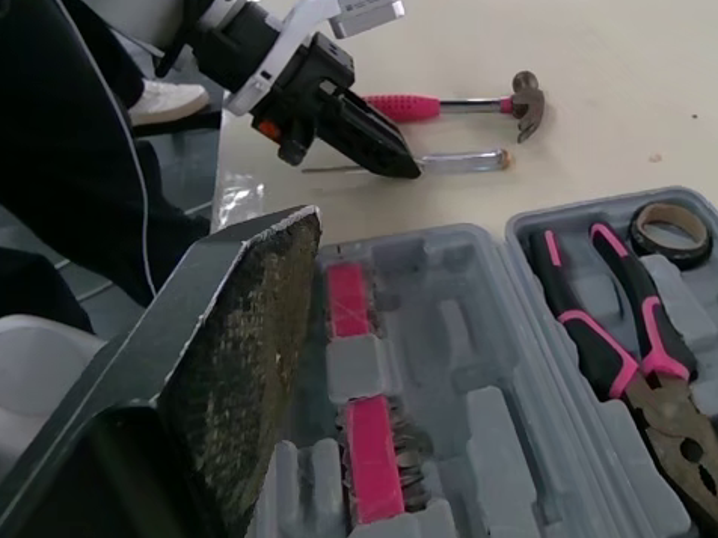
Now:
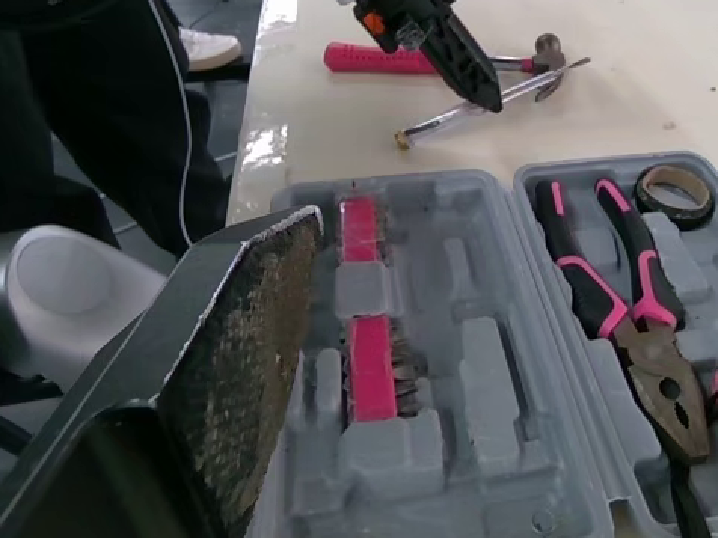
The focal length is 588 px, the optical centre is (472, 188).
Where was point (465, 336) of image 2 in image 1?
[470, 410]
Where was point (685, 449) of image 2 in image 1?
[716, 519]
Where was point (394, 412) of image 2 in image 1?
[401, 506]
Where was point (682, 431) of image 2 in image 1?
[710, 498]
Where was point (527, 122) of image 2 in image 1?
[511, 167]
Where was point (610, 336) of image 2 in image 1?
[622, 397]
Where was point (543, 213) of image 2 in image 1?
[539, 265]
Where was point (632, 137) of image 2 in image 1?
[620, 173]
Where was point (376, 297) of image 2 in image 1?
[372, 375]
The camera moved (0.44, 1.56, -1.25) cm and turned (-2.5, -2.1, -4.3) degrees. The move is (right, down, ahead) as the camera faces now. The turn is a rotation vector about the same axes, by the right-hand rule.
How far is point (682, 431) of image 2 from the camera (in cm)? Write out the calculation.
In image 1: (710, 498)
Lens distortion: small
Without the rotation = (710, 498) rotated by (2.5, 2.1, 4.3) degrees = (707, 488)
Disparity in y = 488 − 431 = 57 px
Pixels from centre = 488 − 188 = 300 px
Depth = (focal length × move down − pixels from centre × move ahead) / disparity = (588 × 1.56 − 300 × (-1.25)) / 57 = (917.28 − (-375)) / 57 = 1292.28 / 57 = 22.7 cm
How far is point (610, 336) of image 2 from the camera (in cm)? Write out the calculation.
In image 1: (622, 397)
Lens distortion: small
Without the rotation = (622, 397) rotated by (2.5, 2.1, 4.3) degrees = (628, 382)
Disparity in y = 382 − 336 = 46 px
Pixels from centre = 382 − 188 = 194 px
Depth = (focal length × move down − pixels from centre × move ahead) / disparity = (588 × 1.56 − 194 × (-1.25)) / 46 = (917.28 − (-242.5)) / 46 = 1159.78 / 46 = 25.2 cm
